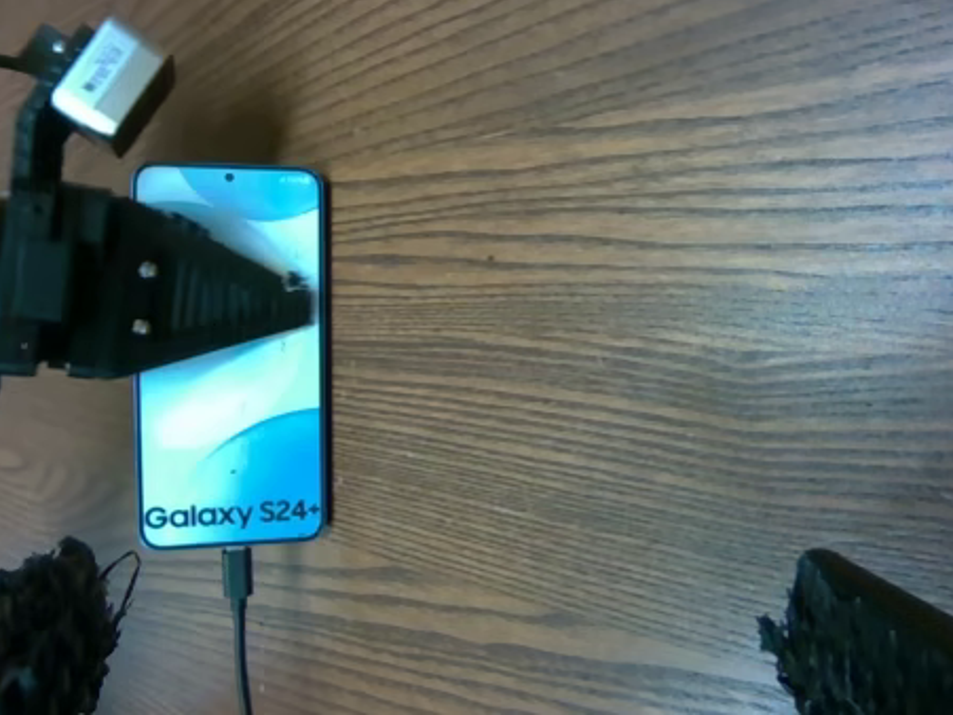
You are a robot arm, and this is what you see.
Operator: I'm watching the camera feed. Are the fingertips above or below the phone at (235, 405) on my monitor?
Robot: In the photo, the fingertips are below the phone at (235, 405).
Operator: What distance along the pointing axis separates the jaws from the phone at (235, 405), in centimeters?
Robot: That'd be 17.6 centimeters.
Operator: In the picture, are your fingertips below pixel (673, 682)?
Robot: No.
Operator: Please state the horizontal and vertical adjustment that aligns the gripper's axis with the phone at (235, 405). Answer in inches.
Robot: The gripper should go 3.8 inches left and 3.0 inches down.
